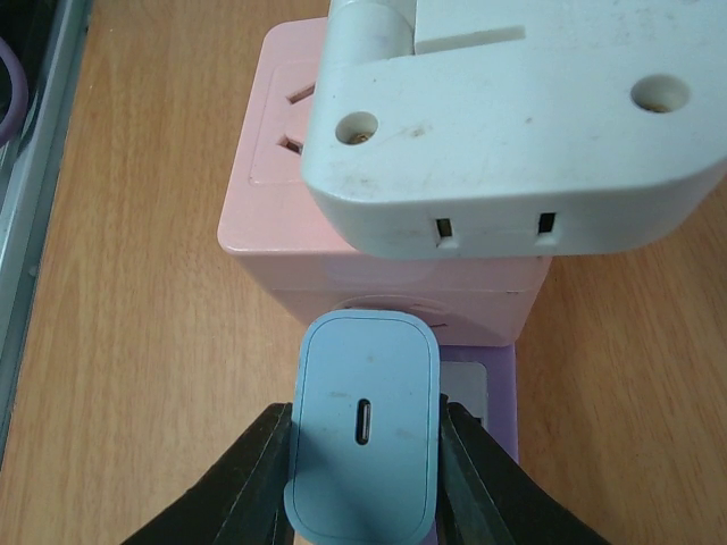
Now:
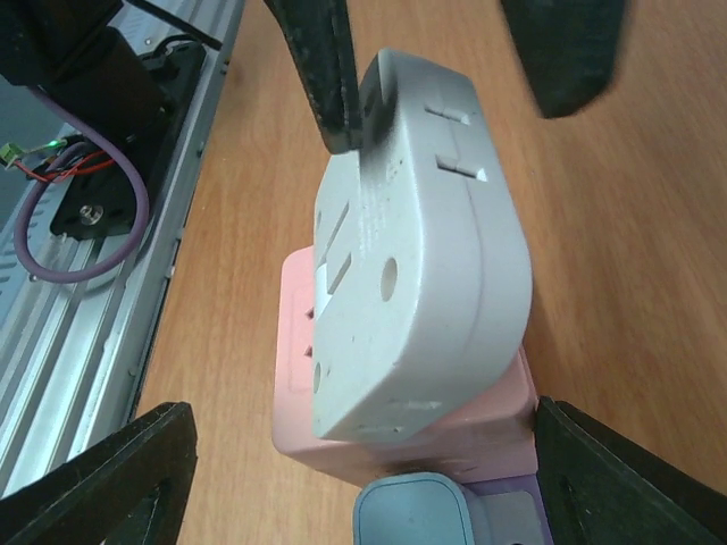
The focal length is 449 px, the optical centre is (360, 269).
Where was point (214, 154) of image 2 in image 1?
[99, 26]
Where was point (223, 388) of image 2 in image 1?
[121, 275]
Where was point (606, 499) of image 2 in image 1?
on the gripper
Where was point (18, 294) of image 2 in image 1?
out of view
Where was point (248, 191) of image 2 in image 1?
[139, 64]
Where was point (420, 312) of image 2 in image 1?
moved
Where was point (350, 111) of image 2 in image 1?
moved
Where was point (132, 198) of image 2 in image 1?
[2, 78]
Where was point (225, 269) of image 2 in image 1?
[118, 152]
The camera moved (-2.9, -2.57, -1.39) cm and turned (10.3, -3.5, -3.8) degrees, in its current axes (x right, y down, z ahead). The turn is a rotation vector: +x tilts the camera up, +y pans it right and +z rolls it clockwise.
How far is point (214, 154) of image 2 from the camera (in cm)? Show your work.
Match in image 1: (99, 26)
Lens distortion: small
With the camera's turn undone = (99, 26) rotated by (-10.3, 3.5, 3.8) degrees = (165, 114)
Parallax in x = 165 - 214 = -49 px
Pixels from centre = 165 - 360 = -195 px
Depth = (focal length * move right - pixels from centre * move ahead) / parallax = (449 * (-2.9) - (-195) * (-1.39)) / (-49) = (-1302.1 - 271.05) / (-49) = -1573.15 / (-49) = 32.1 cm
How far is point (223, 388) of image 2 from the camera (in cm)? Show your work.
Match in image 1: (121, 275)
Lens distortion: small
With the camera's turn undone = (121, 275) rotated by (-10.3, 3.5, 3.8) degrees = (149, 340)
Parallax in x = 149 - 223 = -74 px
Pixels from centre = 149 - 360 = -211 px
Depth = (focal length * move right - pixels from centre * move ahead) / parallax = (449 * (-2.9) - (-211) * (-1.39)) / (-74) = (-1302.1 - 293.29) / (-74) = -1595.39 / (-74) = 21.6 cm
